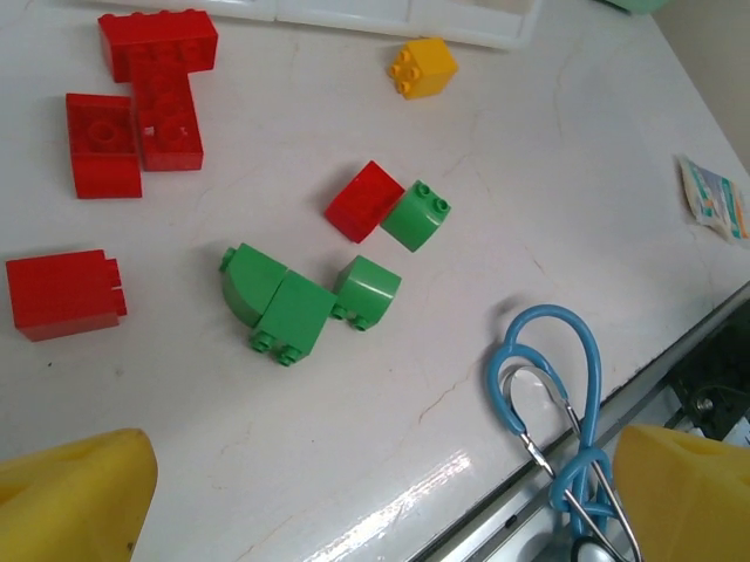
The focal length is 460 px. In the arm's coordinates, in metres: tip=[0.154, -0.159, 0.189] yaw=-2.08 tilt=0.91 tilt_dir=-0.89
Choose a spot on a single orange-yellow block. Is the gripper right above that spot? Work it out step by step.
Single orange-yellow block: pixel (422, 67)
Where the gripper would land: (240, 459)
Offset right in the image: about 0.104 m
Offset up in the image: about 0.280 m
Image right, in the arm's axes = (cos(yaw), sin(yaw)) = (cos(-2.08), sin(-2.08)) = (-0.487, -0.873)
Image up, in the arm's axes = (-sin(yaw), cos(yaw)) = (0.873, -0.487)
Move = offset right * image right + offset up * image up = 0.104 * (-0.487, -0.873) + 0.280 * (0.873, -0.487) = (0.194, -0.227) m
New position = tip + move = (0.154, -0.159) + (0.194, -0.227) = (0.348, -0.386) m
Distance to move = sqrt(0.194^2 + (-0.227)^2) = 0.299 m
Lined up (within 0.02 m)? 0.299 >= 0.02, so no
